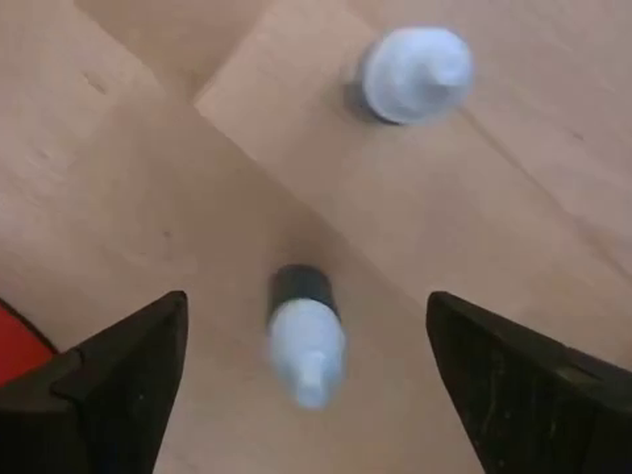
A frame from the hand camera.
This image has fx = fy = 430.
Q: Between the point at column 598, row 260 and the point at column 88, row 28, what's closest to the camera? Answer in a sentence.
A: Weighing the point at column 598, row 260 against the point at column 88, row 28 for camera distance, the nearer is the point at column 88, row 28.
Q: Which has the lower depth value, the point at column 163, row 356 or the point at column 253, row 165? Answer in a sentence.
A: In the comparison between the point at column 163, row 356 and the point at column 253, row 165, the closer to the camera is the point at column 163, row 356.
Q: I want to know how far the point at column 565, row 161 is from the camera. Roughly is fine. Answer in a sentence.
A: From where the picture was taken, the point at column 565, row 161 is about 120mm away.
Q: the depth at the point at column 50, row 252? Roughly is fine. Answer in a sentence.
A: The z-distance from the camera to the point at column 50, row 252 is 117mm.
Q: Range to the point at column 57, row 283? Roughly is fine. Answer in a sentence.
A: Seen from the camera, the point at column 57, row 283 lies at a depth of 119mm.
